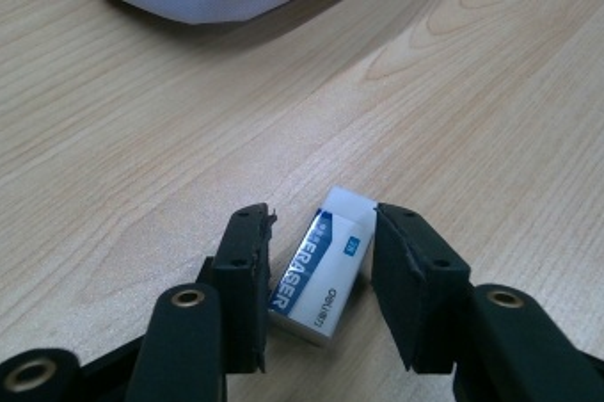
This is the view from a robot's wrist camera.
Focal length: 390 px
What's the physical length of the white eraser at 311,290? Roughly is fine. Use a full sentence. In the real world, the longest dimension of the white eraser at 311,290 is about 4 cm.
